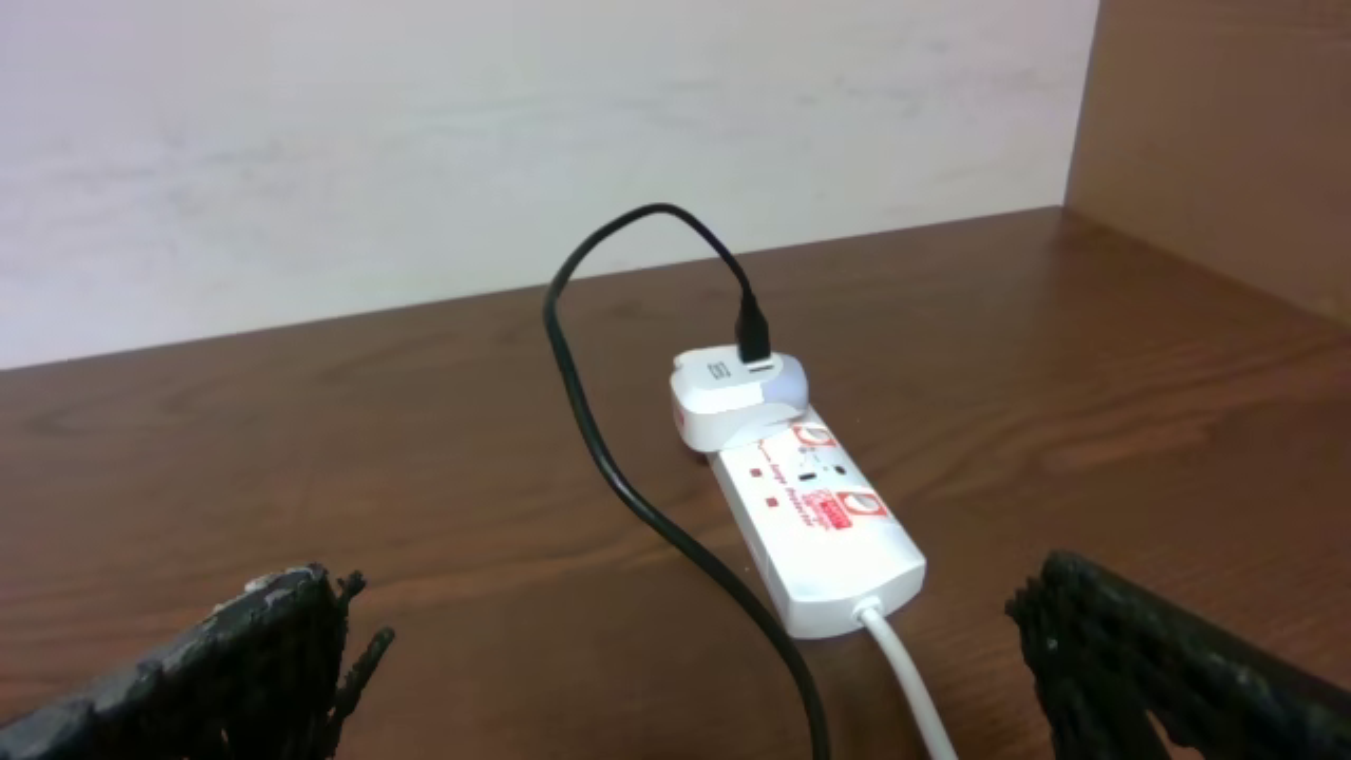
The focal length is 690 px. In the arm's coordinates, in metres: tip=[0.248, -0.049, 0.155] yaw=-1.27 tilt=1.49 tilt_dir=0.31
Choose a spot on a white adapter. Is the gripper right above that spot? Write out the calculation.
White adapter: pixel (725, 391)
Going straight down, the gripper lands: below the picture
Offset right in the picture ≈ 0.016 m
Offset up in the picture ≈ 0.228 m
Picture right, in the arm's axes = (cos(yaw), sin(yaw)) = (cos(-1.27), sin(-1.27)) = (0.296, -0.955)
Picture up, in the arm's axes = (-sin(yaw), cos(yaw)) = (0.955, 0.296)
Move = offset right · picture right + offset up · picture up = 0.016 · (0.296, -0.955) + 0.228 · (0.955, 0.296) = (0.222, 0.052) m
Target = tip + move = (0.248, -0.049) + (0.222, 0.052) = (0.470, 0.003) m
Length of the move = √(0.222² + 0.052²) = 0.228 m
Lined up (within 0.02 m)? 0.228 ≥ 0.02, so no
